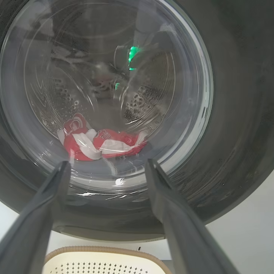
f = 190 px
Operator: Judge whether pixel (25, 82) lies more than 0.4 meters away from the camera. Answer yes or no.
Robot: No
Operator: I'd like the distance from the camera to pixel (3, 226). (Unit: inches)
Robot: Approx. 14.5 inches
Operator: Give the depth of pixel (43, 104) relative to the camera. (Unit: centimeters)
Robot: Approx. 33.5 centimeters
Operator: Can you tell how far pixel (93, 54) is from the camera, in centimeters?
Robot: Approx. 30.6 centimeters
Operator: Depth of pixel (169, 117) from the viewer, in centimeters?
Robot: Approx. 35.9 centimeters
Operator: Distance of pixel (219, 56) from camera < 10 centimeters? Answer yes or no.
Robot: No
